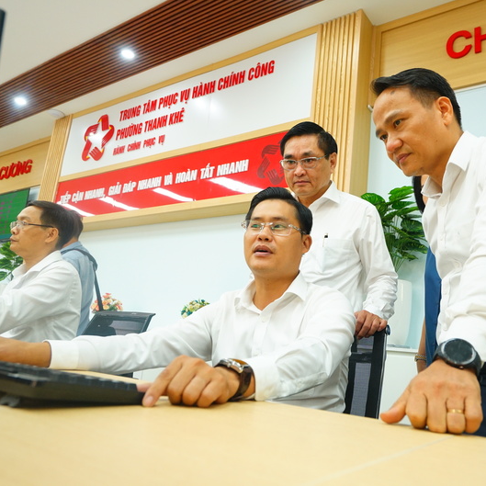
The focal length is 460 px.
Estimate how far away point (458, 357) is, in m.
0.569
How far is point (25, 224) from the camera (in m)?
1.599
